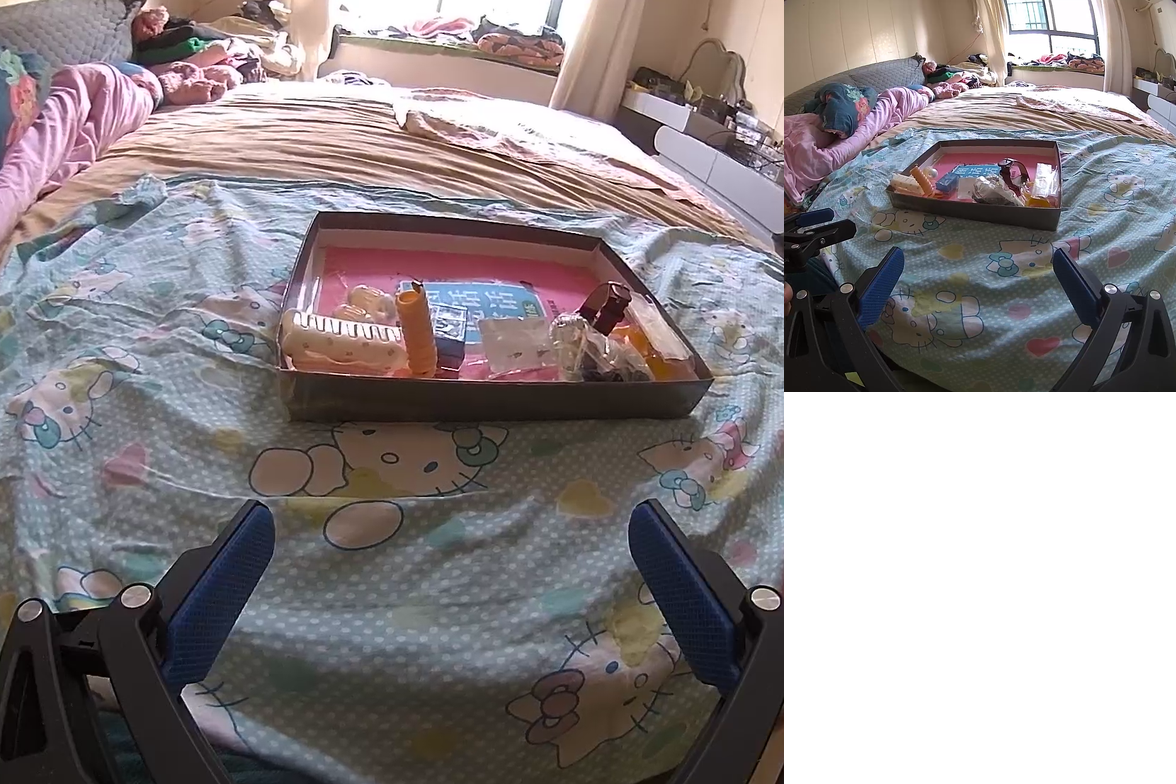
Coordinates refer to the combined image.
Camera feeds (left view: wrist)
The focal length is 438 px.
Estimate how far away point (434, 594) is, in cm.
18.5
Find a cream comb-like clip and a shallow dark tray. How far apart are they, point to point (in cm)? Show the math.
Cream comb-like clip: pixel (338, 346), depth ~ 24.6 cm
Shallow dark tray: pixel (493, 400), depth ~ 25.6 cm
Difference across the image ~ 9.5 cm
Depth difference = 25.6 - 24.6 = 1.0 cm
Total distance = sqrt(difference across the image**2 + depth difference**2) = sqrt(9.5**2 + 1.0**2) = 9.6 cm
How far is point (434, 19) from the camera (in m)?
2.256
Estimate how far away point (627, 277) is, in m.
0.401
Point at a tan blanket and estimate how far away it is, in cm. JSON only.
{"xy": [380, 141], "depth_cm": 75.1}
